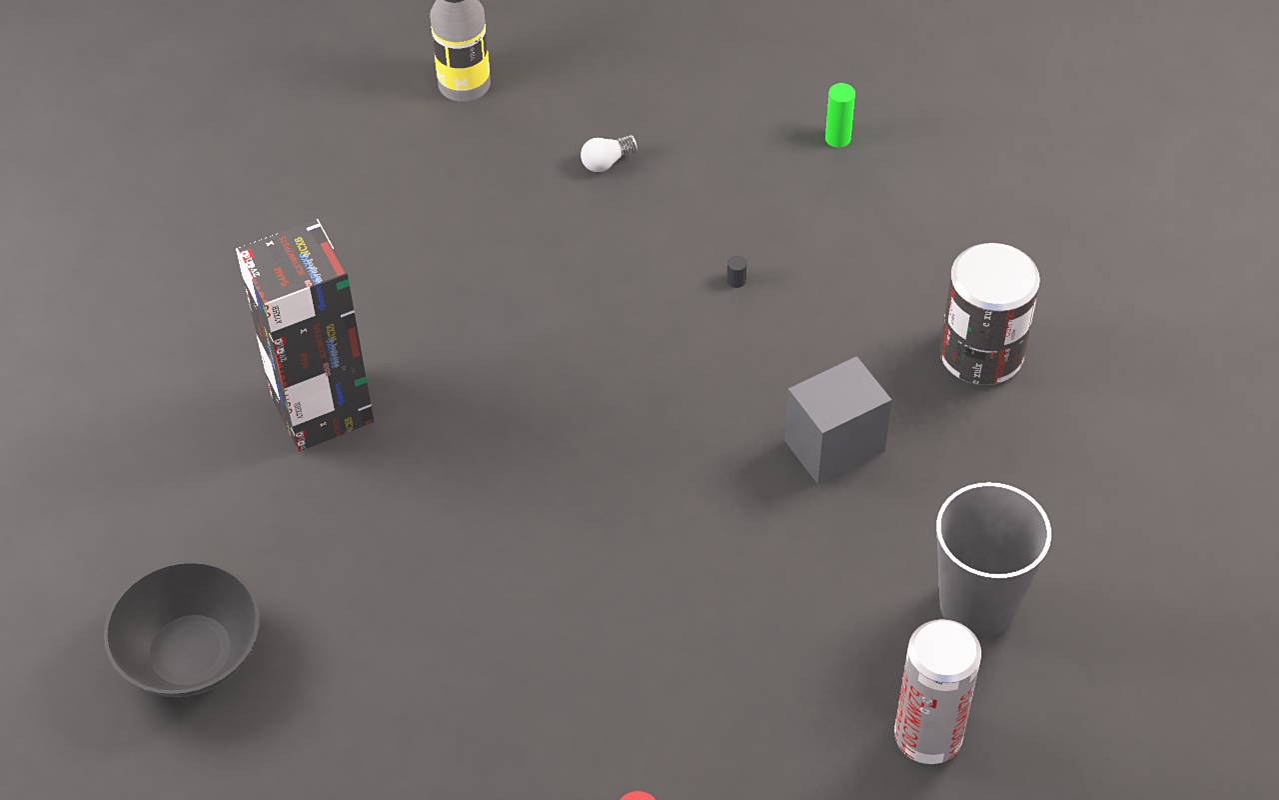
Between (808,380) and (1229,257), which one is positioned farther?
(1229,257)

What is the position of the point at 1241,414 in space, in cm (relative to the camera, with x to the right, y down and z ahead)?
(51.7, 1.2, 190.1)

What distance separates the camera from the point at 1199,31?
7.164ft

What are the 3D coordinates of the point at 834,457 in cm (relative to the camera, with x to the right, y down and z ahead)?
(16.3, 4.8, 184.4)

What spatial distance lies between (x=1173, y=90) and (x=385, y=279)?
2.560 feet

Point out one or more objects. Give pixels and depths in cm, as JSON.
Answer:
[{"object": "bulb", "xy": [606, 152], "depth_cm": 205.6}, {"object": "cylinder", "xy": [839, 115], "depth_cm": 206.0}]

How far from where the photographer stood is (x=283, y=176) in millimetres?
2080

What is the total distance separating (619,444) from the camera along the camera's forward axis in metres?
1.890

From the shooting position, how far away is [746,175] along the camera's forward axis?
207.5 centimetres

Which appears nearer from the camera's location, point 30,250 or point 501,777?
point 501,777

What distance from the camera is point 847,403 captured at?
5.976ft

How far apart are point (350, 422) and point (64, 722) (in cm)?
34.7

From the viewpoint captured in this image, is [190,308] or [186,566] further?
[190,308]

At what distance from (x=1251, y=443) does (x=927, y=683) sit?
0.449 metres

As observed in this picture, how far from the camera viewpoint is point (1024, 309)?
1.848m

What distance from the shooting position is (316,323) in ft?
5.823

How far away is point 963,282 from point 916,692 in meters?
0.390

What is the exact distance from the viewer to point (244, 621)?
5.794 feet
